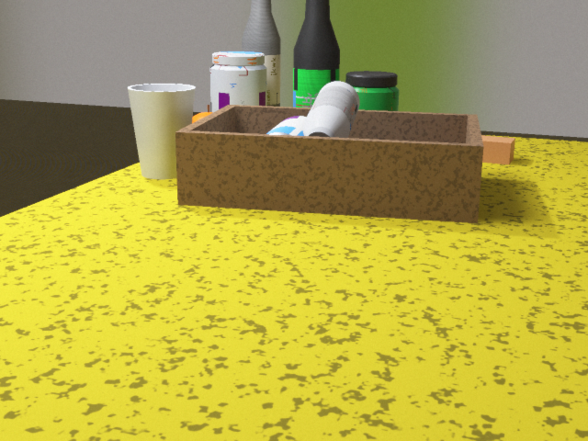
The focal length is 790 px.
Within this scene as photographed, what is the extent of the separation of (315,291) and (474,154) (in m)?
0.247

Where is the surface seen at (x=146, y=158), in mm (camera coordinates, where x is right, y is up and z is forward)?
(-169, 71, 913)

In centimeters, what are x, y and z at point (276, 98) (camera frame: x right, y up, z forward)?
(-2.8, 18.9, 123.4)

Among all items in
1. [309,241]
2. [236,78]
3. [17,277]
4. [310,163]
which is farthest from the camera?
[236,78]

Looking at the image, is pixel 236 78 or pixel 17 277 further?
pixel 236 78

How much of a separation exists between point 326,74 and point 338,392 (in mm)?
632

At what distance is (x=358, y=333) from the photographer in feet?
1.685

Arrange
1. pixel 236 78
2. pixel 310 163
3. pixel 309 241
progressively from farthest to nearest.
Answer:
pixel 236 78, pixel 310 163, pixel 309 241

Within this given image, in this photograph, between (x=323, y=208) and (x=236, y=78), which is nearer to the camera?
(x=323, y=208)

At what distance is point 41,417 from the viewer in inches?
16.20

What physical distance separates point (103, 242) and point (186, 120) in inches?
10.08

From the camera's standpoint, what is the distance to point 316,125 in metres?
0.800

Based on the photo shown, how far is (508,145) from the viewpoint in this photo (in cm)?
101.0

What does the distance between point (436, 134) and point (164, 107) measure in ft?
1.035

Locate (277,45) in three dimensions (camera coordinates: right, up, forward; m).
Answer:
(-0.025, 0.268, 1.215)

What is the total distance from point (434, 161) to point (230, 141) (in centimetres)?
19.9

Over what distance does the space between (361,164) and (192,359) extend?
343 mm

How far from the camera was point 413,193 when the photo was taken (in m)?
0.763

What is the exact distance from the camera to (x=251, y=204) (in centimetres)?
79.7

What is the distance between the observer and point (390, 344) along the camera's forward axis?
0.500 meters

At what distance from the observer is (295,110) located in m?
0.955

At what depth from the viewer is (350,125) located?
0.829 meters
